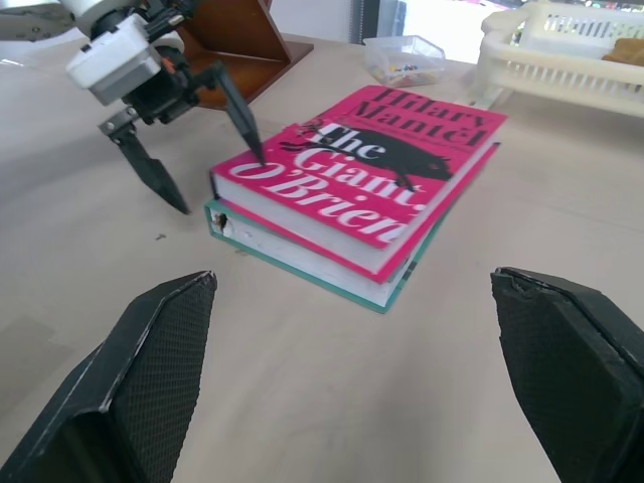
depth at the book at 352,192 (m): 0.28
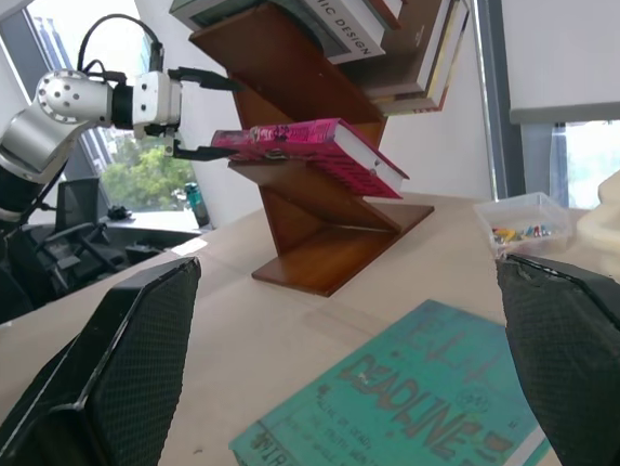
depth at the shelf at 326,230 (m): 0.71
